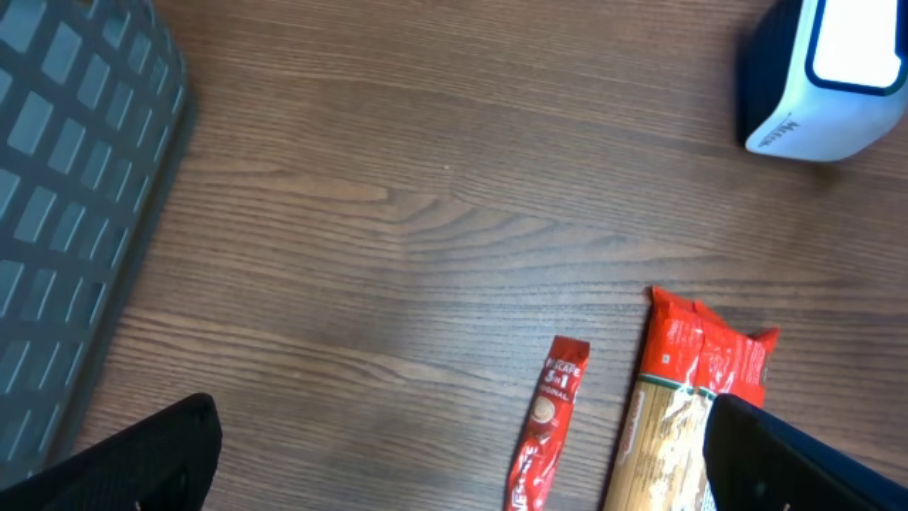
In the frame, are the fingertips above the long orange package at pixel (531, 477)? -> yes
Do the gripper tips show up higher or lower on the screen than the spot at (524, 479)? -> higher
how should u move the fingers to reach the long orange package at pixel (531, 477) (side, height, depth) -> right 50 millimeters, down 194 millimeters and forward 139 millimeters
